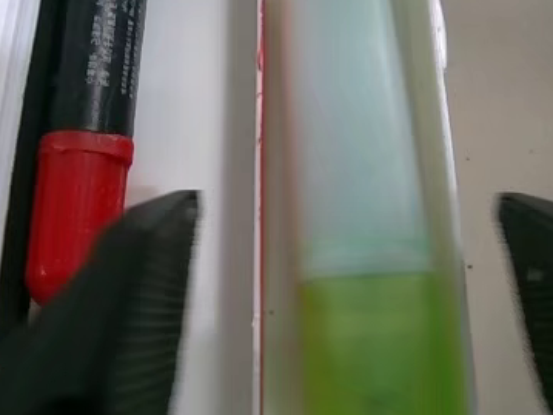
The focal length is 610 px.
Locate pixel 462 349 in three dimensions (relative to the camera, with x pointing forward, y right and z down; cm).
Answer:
(10.3, 3.2, 2.4)

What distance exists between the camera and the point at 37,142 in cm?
11.5

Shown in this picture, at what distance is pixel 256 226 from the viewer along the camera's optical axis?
0.403ft

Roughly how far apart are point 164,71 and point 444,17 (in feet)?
0.216

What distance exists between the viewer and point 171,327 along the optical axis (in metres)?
0.097

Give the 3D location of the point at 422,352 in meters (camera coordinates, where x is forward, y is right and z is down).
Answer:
(0.103, 0.025, 0.024)

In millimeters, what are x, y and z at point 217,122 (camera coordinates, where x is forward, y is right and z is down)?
(131, -13, -18)

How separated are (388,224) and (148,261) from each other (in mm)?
47

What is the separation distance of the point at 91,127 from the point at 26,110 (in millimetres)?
14

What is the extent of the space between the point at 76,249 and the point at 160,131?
0.035 metres

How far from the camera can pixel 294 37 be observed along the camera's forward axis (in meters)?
0.125

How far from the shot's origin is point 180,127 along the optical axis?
13.1 centimetres

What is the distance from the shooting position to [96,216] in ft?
0.360

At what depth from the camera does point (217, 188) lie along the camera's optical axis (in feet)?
0.416

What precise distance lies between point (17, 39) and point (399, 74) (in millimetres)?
76

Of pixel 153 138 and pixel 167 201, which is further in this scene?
pixel 153 138

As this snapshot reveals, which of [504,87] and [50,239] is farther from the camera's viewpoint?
[504,87]

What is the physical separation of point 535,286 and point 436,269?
0.018 metres

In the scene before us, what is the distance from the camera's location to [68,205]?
10.8 centimetres

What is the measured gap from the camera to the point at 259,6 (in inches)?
5.20
